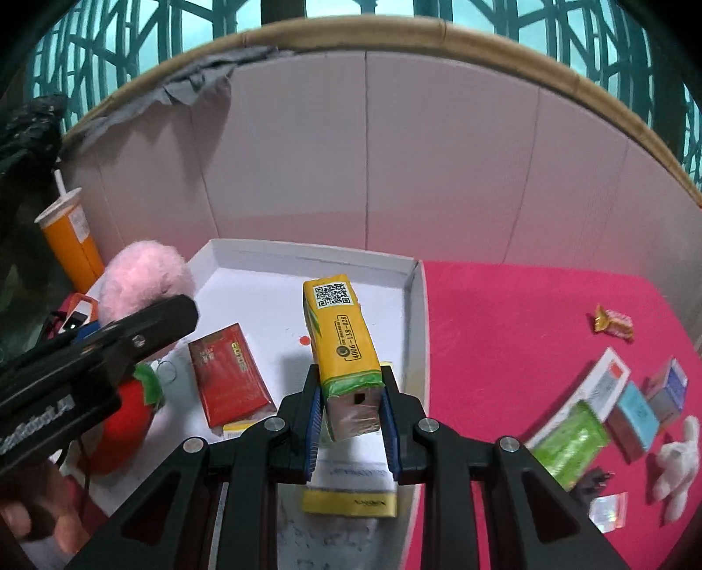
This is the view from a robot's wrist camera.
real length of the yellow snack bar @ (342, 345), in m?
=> approx. 0.08 m
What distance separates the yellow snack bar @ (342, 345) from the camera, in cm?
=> approx. 11 cm
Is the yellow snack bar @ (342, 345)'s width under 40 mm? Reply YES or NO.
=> YES
